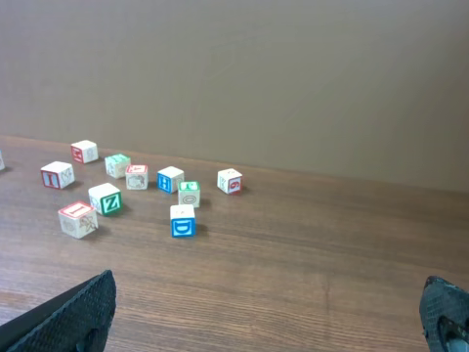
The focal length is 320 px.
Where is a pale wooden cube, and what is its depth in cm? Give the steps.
Position in the image: (58, 171)
Endpoints: (58, 161), (58, 188)
Apparent size = 188 - 161 = 27 px
True size: about 4.1 cm
Distance from the camera = focal length * true size / apparent size = 320 * 4.1 / 27 = 48.6 cm
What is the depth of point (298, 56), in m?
0.540
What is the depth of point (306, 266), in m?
0.378
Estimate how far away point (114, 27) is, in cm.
53.7
